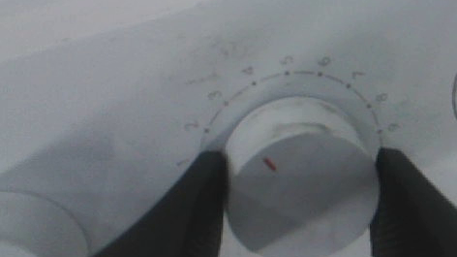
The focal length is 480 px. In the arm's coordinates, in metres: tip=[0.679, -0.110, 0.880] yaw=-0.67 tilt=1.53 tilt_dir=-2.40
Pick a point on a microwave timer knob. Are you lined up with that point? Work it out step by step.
Microwave timer knob: at (294, 206)
Where the gripper would land, going straight down: (295, 191)
Offset right in the picture ≈ -0.002 m
Offset up in the picture ≈ 0.010 m, ignoring height (the point only appears below the landing spot because of the viewpoint)
Picture right, in the arm's axes = (cos(yaw), sin(yaw)) = (cos(-0.67), sin(-0.67)) = (0.784, -0.621)
Picture up, in the arm's axes = (-sin(yaw), cos(yaw)) = (0.621, 0.784)
Move = offset right * picture right + offset up * picture up = -0.002 * (0.784, -0.621) + 0.010 * (0.621, 0.784) = (0.005, 0.009) m
New position = tip + move = (0.679, -0.110) + (0.005, 0.009) = (0.684, -0.101) m
Distance to move = sqrt(0.005^2 + 0.009^2) = 0.010 m
Lined up (within 0.02 m)? 0.010 < 0.02, so yes
